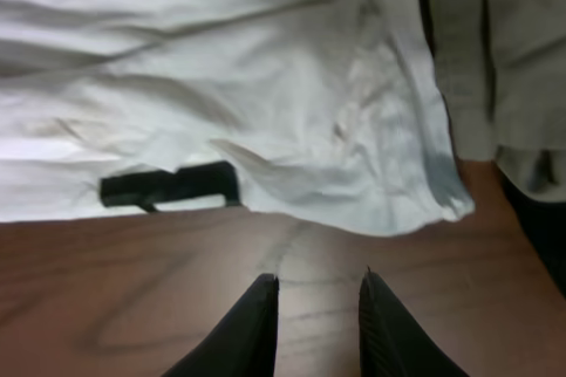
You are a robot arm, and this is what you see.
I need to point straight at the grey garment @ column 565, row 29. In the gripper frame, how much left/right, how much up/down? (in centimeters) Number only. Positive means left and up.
-11.3, 5.6
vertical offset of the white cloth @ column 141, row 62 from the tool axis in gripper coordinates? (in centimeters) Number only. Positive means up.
3.3
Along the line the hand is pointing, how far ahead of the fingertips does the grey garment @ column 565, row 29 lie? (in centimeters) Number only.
11.2
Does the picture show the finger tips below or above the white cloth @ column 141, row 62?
below
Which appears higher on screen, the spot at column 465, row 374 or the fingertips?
the fingertips
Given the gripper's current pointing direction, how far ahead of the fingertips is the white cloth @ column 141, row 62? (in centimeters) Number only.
15.6
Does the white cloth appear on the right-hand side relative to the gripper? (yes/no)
no
